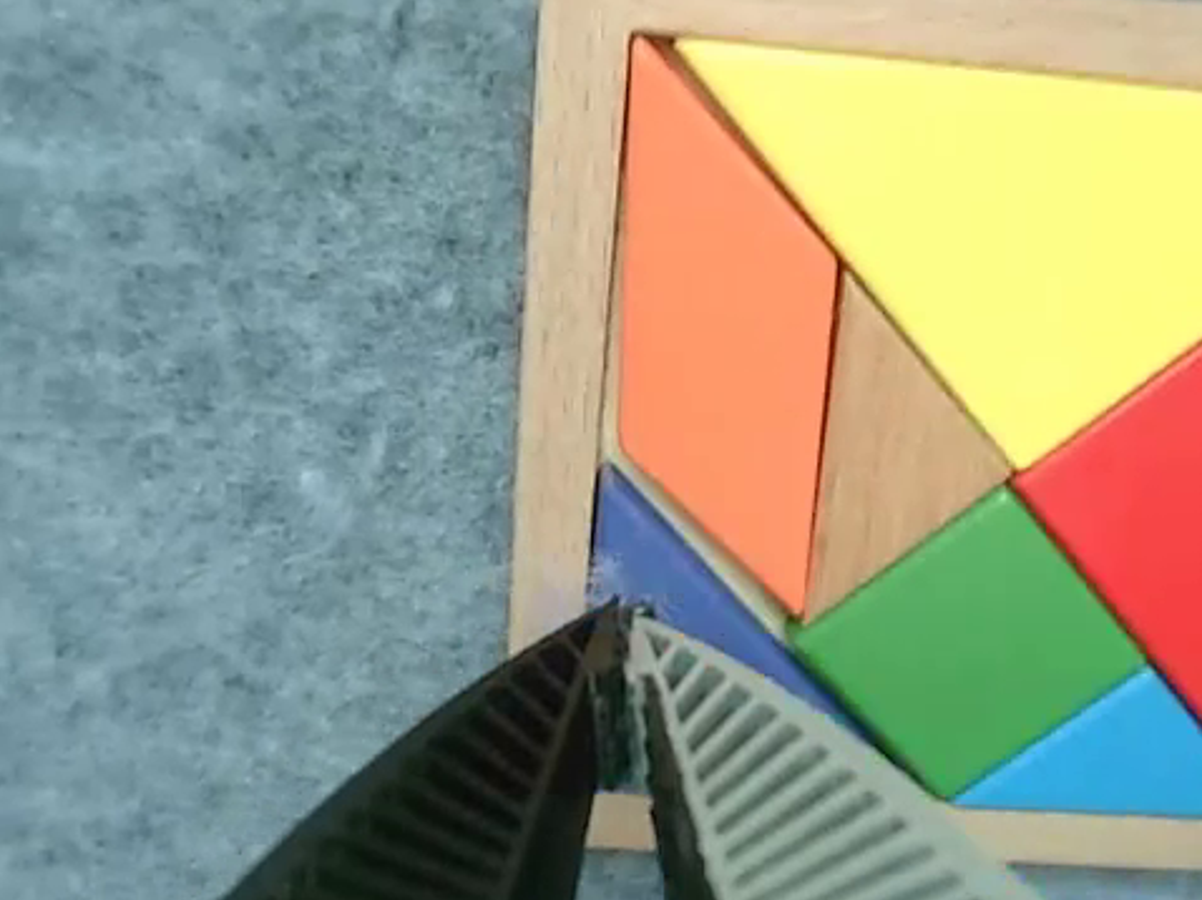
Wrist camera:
Input: Which has less clearance from the photo's bottom edge, the green square or the yellow triangle at <1054, 232>?
Output: The green square
Input: Would turning the camera to the left make the green square drift toward the edge of the frame?
Output: Yes
Input: Were the green square exchanged with an item placed at the very middle of the picture, in which direction, right or left, would the green square be carried?
Output: Left
Input: Sorting detections by x ascending, would the blue triangle at <1132, 755> come after or before an object sitting exactly at the image centre?
Output: After
